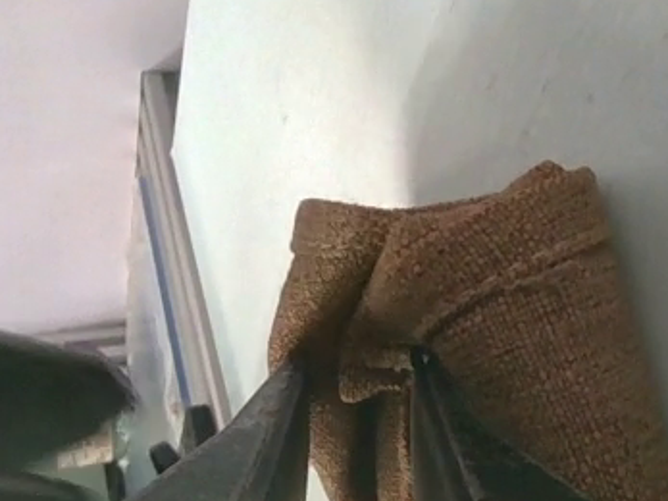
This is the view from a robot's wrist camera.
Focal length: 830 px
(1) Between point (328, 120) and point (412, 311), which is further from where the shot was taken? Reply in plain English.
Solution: Comparing point (328, 120) and point (412, 311), the more distant object is point (328, 120).
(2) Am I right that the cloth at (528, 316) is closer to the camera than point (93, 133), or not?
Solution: Yes.
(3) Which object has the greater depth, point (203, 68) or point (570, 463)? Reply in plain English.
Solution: Between point (203, 68) and point (570, 463), the more distant from the lens is point (203, 68).
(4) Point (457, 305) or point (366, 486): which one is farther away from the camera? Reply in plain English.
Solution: When point (457, 305) and point (366, 486) are compared by camera distance, the farther is point (366, 486).
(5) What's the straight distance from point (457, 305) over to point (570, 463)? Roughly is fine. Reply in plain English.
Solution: As the crow flies, point (457, 305) to point (570, 463) is 1 inch.
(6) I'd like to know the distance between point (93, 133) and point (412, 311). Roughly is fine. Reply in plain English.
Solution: Point (412, 311) lies at a distance from point (93, 133) of about 18 inches.
